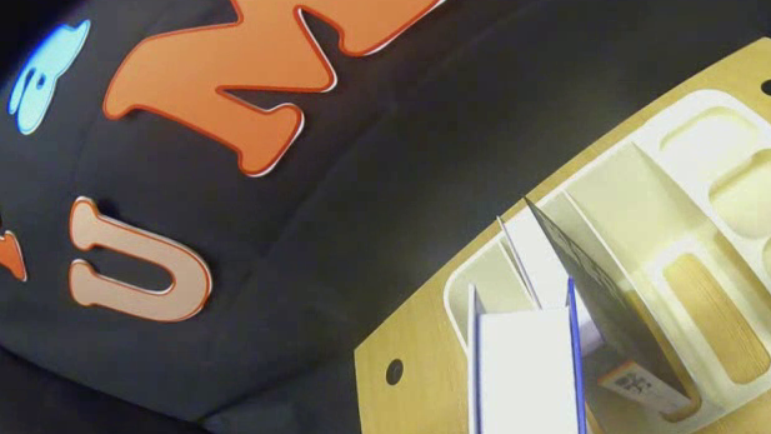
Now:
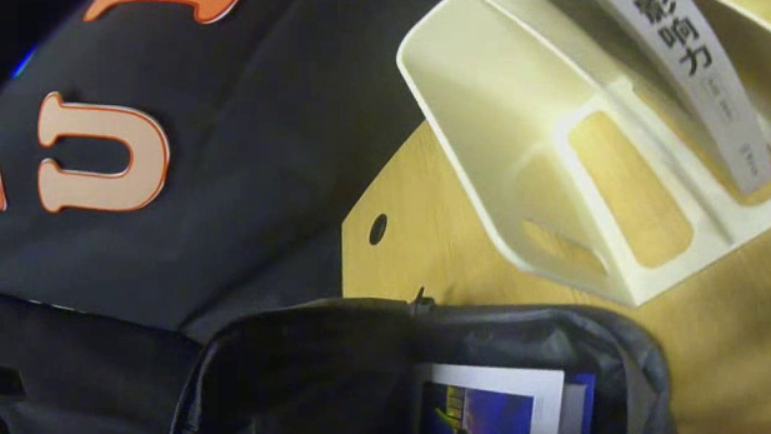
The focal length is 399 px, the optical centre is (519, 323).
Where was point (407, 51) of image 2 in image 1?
[452, 287]
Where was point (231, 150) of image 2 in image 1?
[267, 292]
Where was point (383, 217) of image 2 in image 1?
[398, 361]
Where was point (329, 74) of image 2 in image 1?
[358, 241]
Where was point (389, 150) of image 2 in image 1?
[399, 300]
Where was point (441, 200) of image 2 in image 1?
[454, 365]
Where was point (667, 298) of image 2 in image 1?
out of view
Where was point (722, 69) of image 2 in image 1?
[657, 390]
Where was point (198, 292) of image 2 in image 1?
[217, 393]
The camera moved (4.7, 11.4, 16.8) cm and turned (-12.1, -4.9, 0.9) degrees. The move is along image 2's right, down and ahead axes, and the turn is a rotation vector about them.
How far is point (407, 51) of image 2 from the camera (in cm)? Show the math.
Same point in image 1: (452, 287)
Lens distortion: too large to triangulate
Depth by eye ~ 21.8 cm
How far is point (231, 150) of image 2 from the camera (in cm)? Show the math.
Same point in image 1: (267, 292)
Lens distortion: too large to triangulate
Depth by eye ~ 42.6 cm
